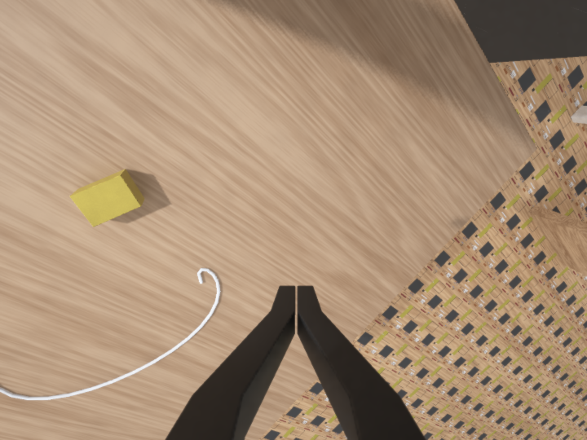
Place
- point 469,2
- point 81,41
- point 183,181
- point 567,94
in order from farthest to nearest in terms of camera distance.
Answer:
point 567,94 → point 469,2 → point 183,181 → point 81,41

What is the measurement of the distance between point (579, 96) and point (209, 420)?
1711mm

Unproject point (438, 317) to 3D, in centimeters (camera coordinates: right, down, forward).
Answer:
(69.7, 46.9, 151.5)

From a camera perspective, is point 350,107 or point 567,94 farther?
point 567,94

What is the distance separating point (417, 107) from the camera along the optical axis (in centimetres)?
33.7

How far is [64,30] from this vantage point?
9.22 inches

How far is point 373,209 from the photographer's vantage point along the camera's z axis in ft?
1.22

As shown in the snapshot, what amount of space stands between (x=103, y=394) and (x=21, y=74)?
1.120ft

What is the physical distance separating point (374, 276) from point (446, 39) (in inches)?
10.95

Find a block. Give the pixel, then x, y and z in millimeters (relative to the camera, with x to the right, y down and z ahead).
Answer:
(108,198), at (-157, -18, 267)

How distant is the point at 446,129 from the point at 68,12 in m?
0.36

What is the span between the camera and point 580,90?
4.011 ft

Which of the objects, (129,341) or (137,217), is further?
(129,341)

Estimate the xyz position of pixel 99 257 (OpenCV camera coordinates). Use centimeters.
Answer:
(-18.9, 3.6, 30.6)

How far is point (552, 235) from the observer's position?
4.675ft

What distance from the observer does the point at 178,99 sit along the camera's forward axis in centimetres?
27.2

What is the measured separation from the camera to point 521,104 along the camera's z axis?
117.1 centimetres

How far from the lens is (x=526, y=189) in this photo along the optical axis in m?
1.35
